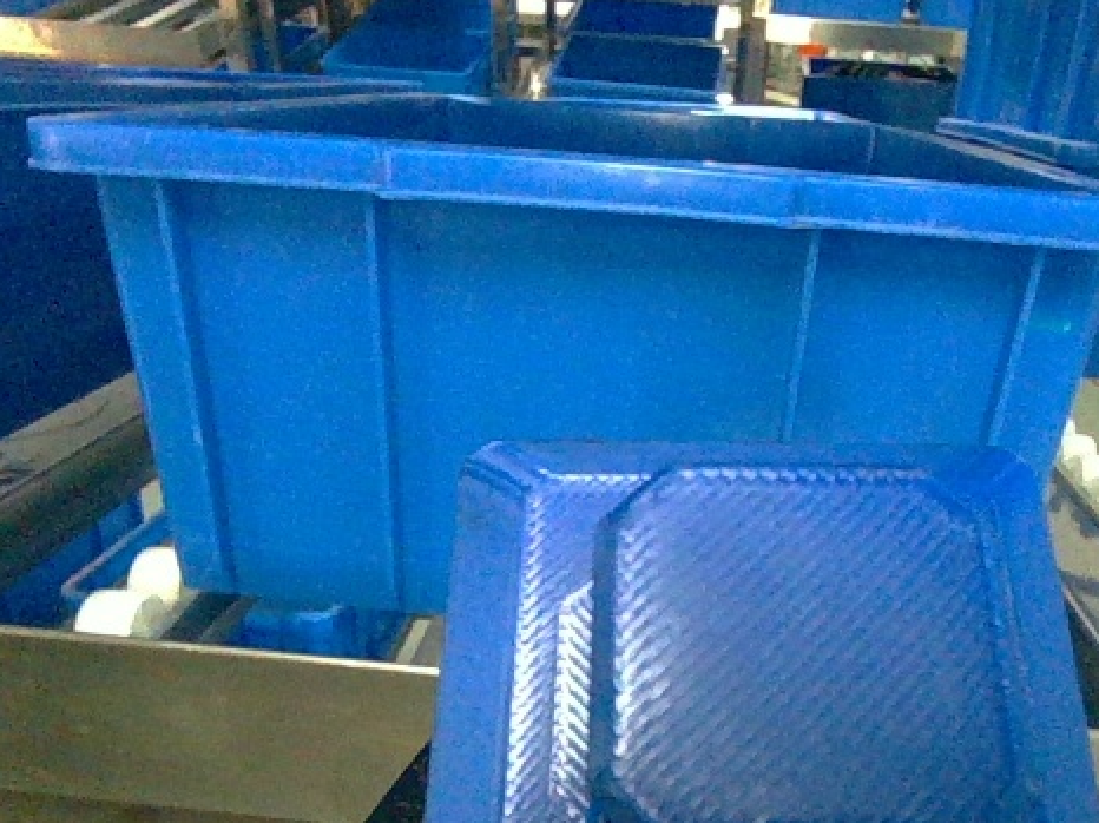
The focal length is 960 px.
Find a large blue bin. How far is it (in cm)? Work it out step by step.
Location: (465, 272)
Edges: (141, 369), (1094, 316)
Size in the image = √((1094 - 141)² + (369 - 316)²) = 954 px
Actual size ≈ 30.1 cm
Distance = focal length · actual size / size in the image = 960 · 30.1 / 954 = 30.3 cm
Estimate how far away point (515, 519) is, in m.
0.066
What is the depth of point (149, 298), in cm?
29.8
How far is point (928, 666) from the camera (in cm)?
6.3
